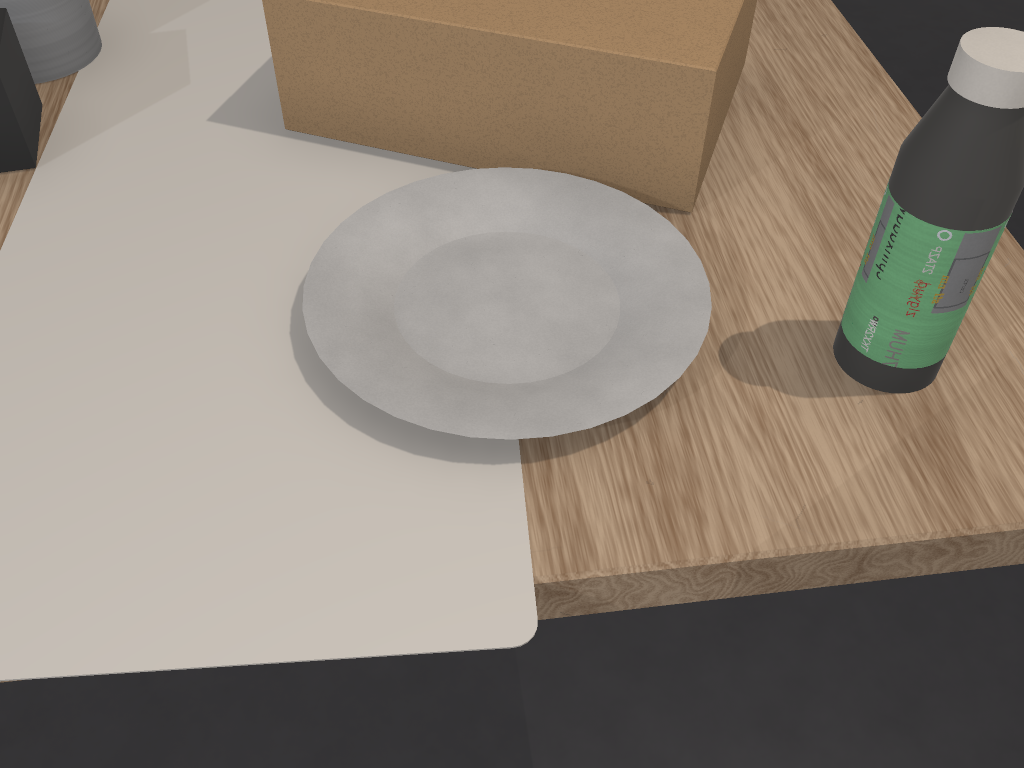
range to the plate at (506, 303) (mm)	442
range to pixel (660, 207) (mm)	500
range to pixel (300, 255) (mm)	470
